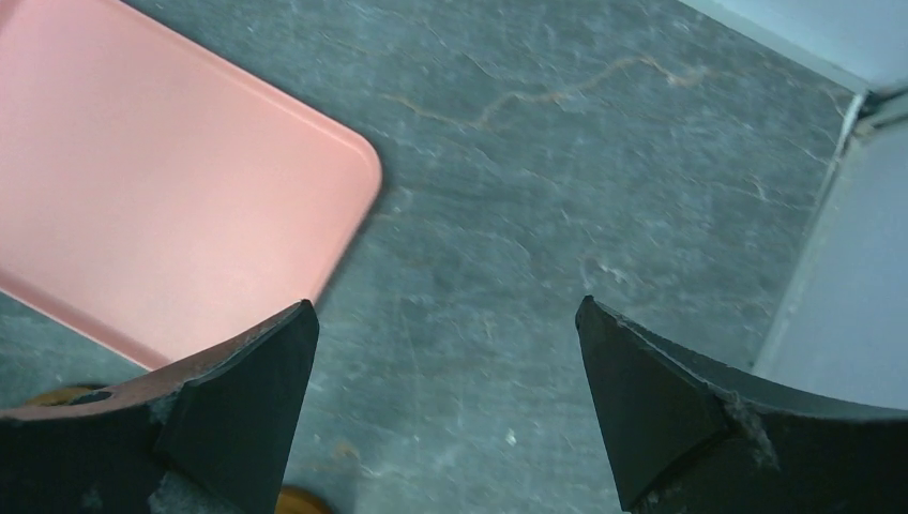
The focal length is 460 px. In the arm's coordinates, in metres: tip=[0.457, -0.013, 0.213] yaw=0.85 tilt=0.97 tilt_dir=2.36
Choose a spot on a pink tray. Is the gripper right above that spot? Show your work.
Pink tray: pixel (191, 190)
Going straight down, the gripper lands at: (428, 301)
Gap right in the picture ≈ -0.177 m
Gap up in the picture ≈ 0.083 m
Picture right, in the arm's axes = (cos(yaw), sin(yaw)) = (cos(0.85), sin(0.85)) = (0.660, 0.751)
Picture up, in the arm's axes = (-sin(yaw), cos(yaw)) = (-0.751, 0.660)
Move = gap right · picture right + gap up · picture up = -0.177 · (0.660, 0.751) + 0.083 · (-0.751, 0.660) = (-0.179, -0.078) m
Goal = tip + move = (0.457, -0.013) + (-0.179, -0.078) = (0.278, -0.091) m
Distance to move = √((-0.179)² + (-0.078)²) = 0.195 m
Lined up (within 0.02 m)? 0.195 ≥ 0.02, so no
